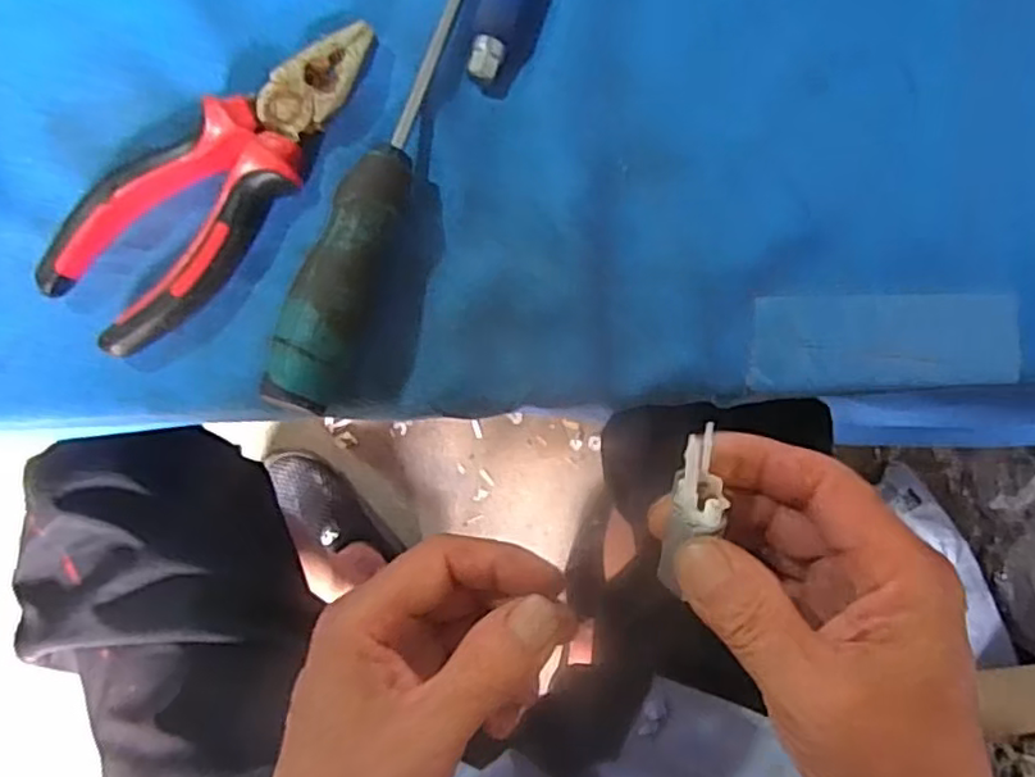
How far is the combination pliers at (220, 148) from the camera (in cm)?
30.4
